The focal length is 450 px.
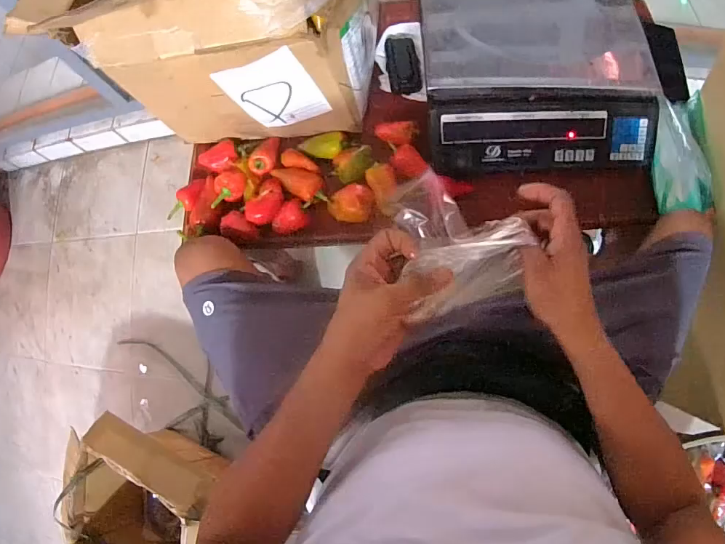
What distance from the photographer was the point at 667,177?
0.504 m

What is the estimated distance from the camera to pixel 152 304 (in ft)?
3.903

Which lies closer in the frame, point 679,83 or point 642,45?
point 642,45

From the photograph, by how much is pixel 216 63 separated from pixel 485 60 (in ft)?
1.141

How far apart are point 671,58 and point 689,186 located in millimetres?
253

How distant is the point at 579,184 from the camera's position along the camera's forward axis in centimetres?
60.3

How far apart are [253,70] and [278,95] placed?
65 mm

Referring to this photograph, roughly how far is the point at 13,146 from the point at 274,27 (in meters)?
1.602

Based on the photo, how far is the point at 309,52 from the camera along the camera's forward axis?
0.465 metres

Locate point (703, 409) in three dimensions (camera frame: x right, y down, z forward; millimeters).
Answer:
(611, 275, 616)

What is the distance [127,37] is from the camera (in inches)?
16.18

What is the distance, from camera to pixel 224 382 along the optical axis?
0.548 m

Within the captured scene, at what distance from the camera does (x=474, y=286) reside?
42.4 centimetres

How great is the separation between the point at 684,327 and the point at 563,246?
247mm

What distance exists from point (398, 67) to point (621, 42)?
355 millimetres

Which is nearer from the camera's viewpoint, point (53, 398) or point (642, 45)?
point (642, 45)

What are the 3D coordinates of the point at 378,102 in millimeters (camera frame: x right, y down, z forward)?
(25, -267, 672)

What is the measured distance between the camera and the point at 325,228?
24.89 inches

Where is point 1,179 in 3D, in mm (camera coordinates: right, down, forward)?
(-1644, -352, 1508)

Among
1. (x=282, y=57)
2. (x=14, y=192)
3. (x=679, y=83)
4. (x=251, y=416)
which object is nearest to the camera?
(x=282, y=57)

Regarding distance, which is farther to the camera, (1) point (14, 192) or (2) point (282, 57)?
(1) point (14, 192)

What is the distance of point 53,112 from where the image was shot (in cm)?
118.2

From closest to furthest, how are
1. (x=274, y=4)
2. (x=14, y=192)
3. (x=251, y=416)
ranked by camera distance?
(x=274, y=4), (x=251, y=416), (x=14, y=192)
